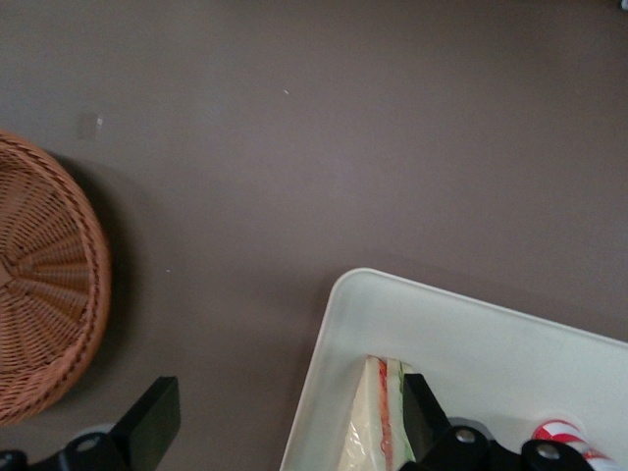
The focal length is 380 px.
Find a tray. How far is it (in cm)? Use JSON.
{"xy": [471, 335], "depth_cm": 37.1}
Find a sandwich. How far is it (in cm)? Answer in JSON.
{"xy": [378, 423], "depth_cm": 36.6}
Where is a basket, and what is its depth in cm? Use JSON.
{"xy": [39, 295], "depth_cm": 39.8}
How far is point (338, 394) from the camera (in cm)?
38.5
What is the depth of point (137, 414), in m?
0.117
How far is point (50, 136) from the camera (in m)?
0.405
